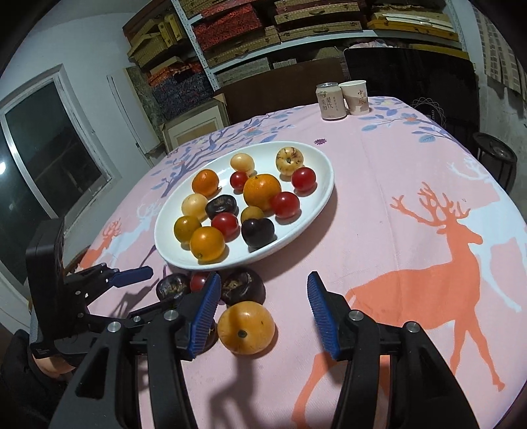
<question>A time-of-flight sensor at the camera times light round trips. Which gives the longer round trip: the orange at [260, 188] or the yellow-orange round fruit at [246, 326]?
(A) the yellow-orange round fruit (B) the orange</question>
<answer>(B) the orange</answer>
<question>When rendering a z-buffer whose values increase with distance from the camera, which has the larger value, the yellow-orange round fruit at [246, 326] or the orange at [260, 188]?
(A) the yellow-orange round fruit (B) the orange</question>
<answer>(B) the orange</answer>
